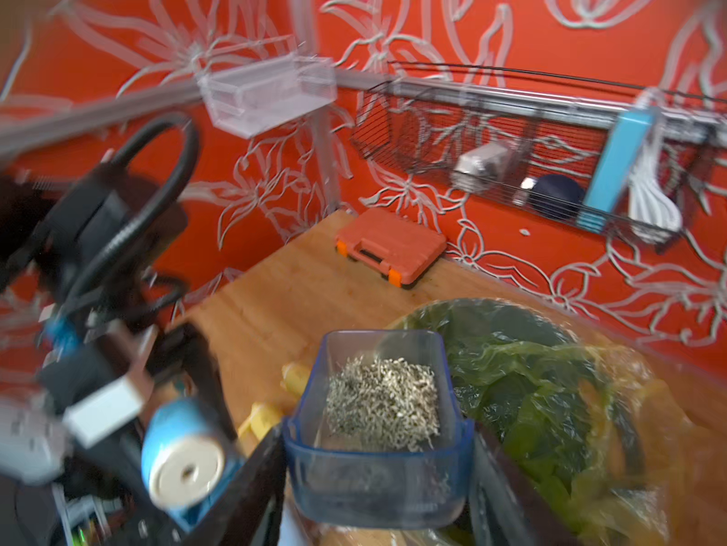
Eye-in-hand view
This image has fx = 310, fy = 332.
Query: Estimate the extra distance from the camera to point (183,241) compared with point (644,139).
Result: 41.2 centimetres
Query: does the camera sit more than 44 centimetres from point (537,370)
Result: no
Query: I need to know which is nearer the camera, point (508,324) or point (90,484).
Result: point (508,324)
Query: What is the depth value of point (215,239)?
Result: 83.3 centimetres
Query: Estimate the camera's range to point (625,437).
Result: 22.7 centimetres
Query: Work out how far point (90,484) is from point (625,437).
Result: 65.2 centimetres
